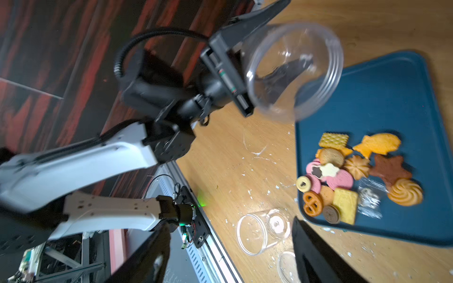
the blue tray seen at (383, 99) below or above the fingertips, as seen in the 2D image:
Above.
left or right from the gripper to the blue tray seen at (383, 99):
Right.
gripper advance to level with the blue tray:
0.24 m.
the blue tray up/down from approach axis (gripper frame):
Up by 0.02 m.
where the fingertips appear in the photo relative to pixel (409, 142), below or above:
Below.
